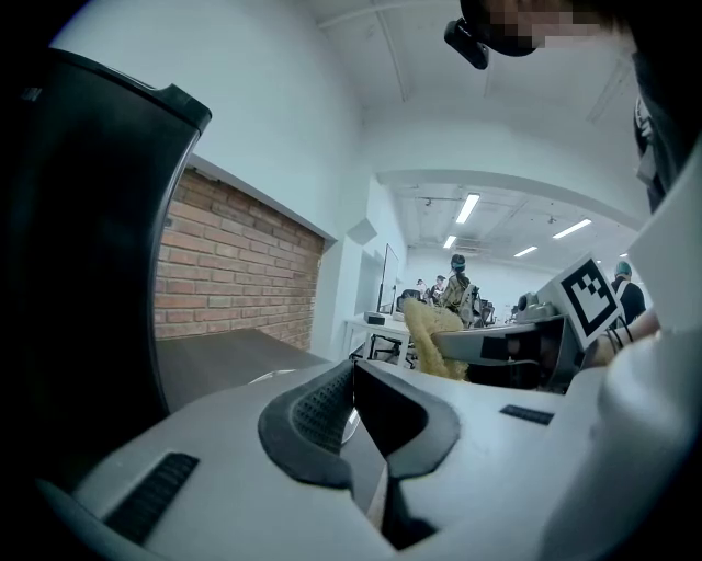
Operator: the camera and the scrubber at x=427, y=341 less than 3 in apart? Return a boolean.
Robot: false
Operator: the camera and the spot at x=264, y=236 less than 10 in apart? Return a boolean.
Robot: false
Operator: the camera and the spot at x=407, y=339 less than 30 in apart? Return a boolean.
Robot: false
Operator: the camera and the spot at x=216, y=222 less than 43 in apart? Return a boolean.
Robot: true
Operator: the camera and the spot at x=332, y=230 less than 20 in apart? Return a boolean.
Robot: false
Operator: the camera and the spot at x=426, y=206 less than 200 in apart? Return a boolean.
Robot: true
